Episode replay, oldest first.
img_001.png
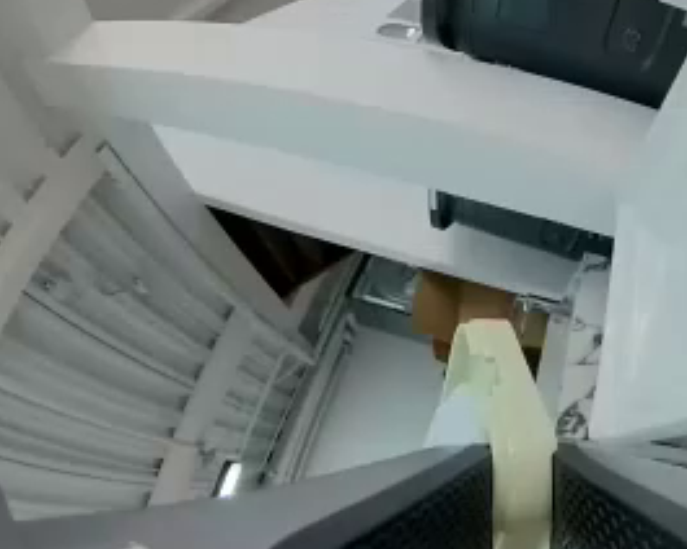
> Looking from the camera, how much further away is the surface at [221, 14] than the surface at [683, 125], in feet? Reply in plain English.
The front-to-back separation from the surface at [683, 125] back to the surface at [221, 14] is 15.6 ft.
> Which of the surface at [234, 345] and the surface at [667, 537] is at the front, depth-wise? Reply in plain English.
From the camera's viewpoint, the closer of the surface at [234, 345] and the surface at [667, 537] is the surface at [667, 537].
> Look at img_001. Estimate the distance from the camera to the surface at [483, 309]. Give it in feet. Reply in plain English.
The range from the camera to the surface at [483, 309] is 5.7 ft.
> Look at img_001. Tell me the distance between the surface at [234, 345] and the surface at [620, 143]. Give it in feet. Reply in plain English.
Measured point to point, the surface at [234, 345] and the surface at [620, 143] are 10.2 ft apart.
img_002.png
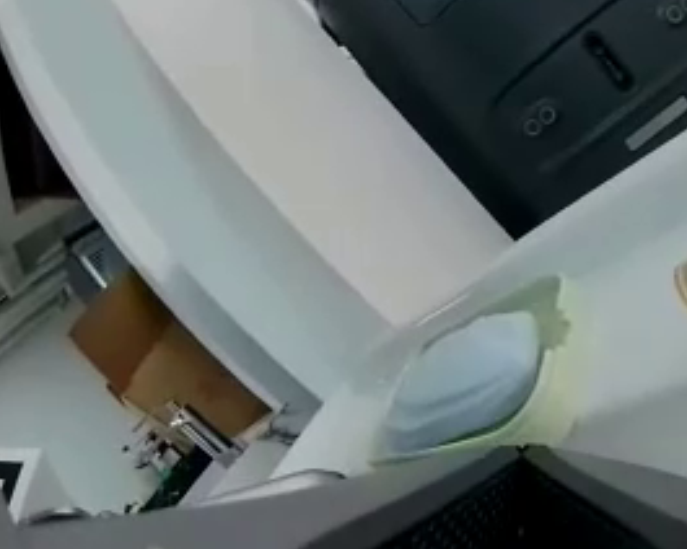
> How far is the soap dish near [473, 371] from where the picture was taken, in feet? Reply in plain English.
The distance between the lens and the soap dish near [473, 371] is 0.5 ft.
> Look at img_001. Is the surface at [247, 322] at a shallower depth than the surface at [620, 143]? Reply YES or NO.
NO
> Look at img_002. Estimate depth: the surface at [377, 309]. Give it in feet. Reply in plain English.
The camera depth at the surface at [377, 309] is 1.1 ft.
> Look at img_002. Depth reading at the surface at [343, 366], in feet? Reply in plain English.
The surface at [343, 366] has a depth from the camera of 1.3 ft.
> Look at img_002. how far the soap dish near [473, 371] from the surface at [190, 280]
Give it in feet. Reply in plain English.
The real-world distance between the soap dish near [473, 371] and the surface at [190, 280] is approximately 4.0 ft.
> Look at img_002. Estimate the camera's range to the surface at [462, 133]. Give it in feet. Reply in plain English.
Measured from the camera, the surface at [462, 133] is 1.6 ft away.
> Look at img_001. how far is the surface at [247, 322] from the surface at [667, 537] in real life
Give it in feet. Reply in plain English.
distance from the surface at [667, 537] to the surface at [247, 322] is roughly 11.1 ft
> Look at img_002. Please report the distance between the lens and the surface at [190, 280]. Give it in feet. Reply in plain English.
The surface at [190, 280] appears at a camera distance of 4.1 ft.
